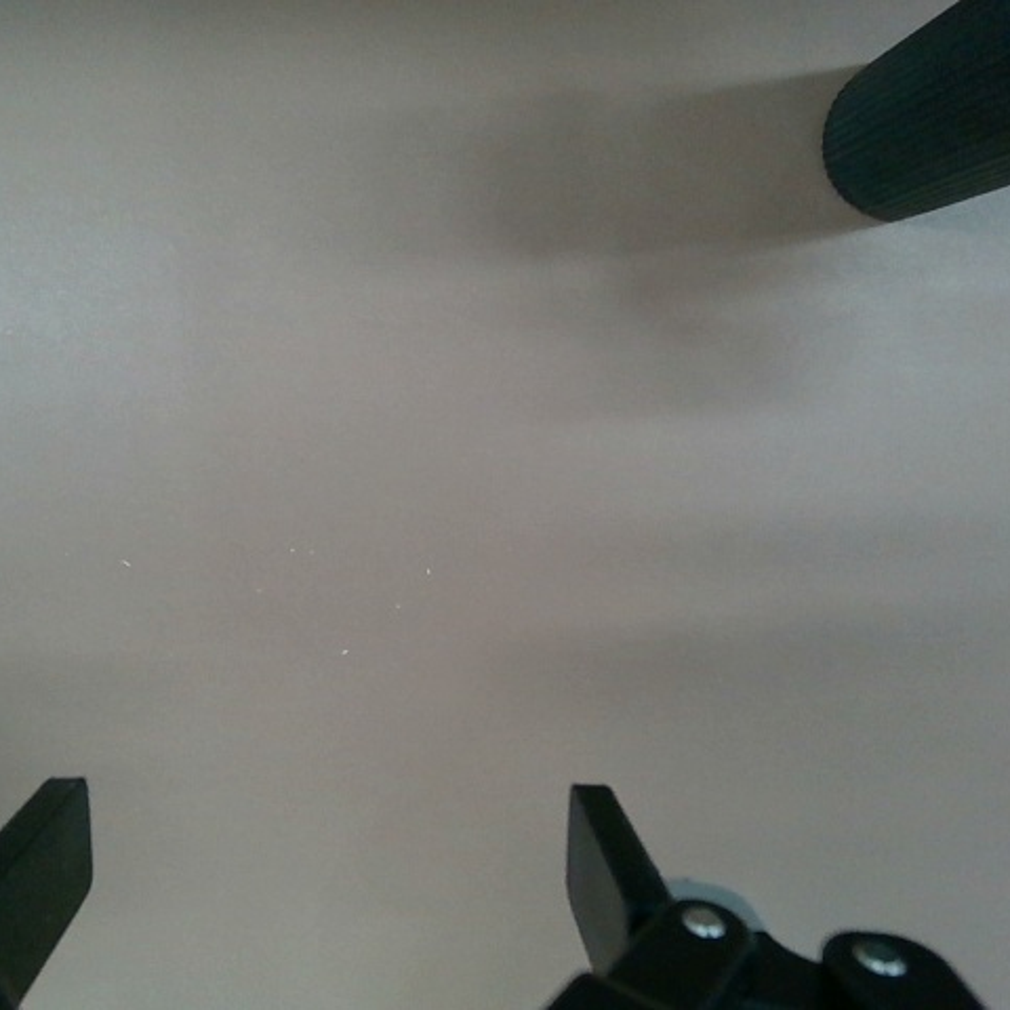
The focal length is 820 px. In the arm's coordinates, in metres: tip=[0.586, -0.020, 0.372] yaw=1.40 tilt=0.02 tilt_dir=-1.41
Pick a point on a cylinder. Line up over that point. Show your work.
Cylinder: pixel (947, 120)
Spot straight below the gripper: (376, 530)
Error right in the image ≈ 0.271 m
Error up in the image ≈ 0.209 m
Image right, in the arm's axes = (cos(yaw), sin(yaw)) = (cos(1.40), sin(1.40)) = (0.170, 0.985)
Image up, in the arm's axes = (-sin(yaw), cos(yaw)) = (-0.985, 0.170)
Move = error right * image right + error up * image up = 0.271 * (0.170, 0.985) + 0.209 * (-0.985, 0.170) = (-0.160, 0.302) m
Goal = tip + move = (0.586, -0.020) + (-0.160, 0.302) = (0.426, 0.282) m
Length of the move = sqrt((-0.160)^2 + 0.302^2) = 0.342 m
Lined up before moving (within 0.02 m)? 0.342 >= 0.02, so no
